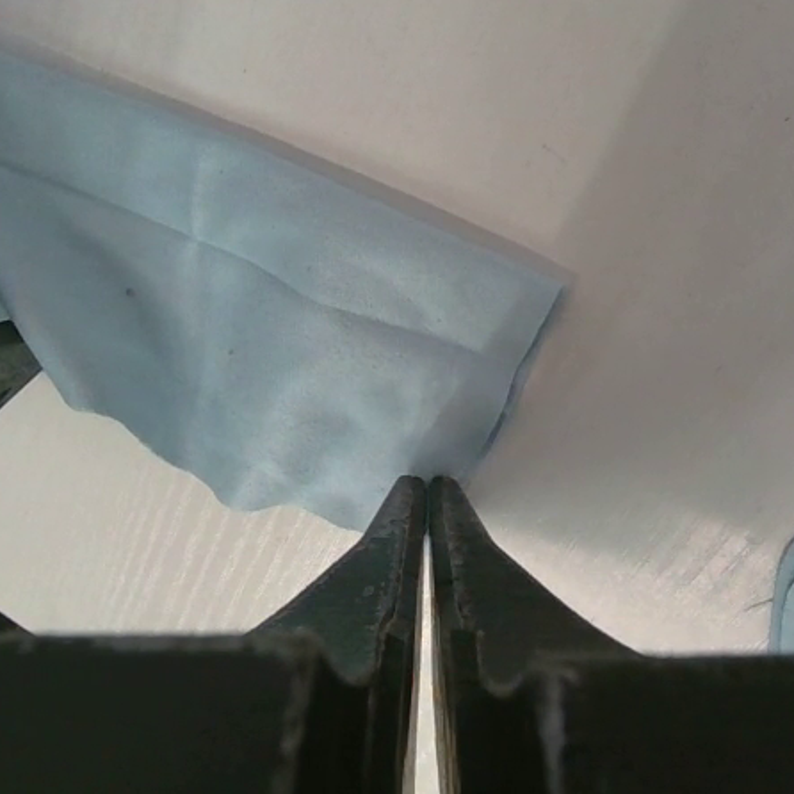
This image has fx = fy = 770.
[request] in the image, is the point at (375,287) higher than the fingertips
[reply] yes
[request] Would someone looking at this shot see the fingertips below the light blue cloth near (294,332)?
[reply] yes
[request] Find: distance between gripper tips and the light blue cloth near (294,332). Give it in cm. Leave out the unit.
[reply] 4.0
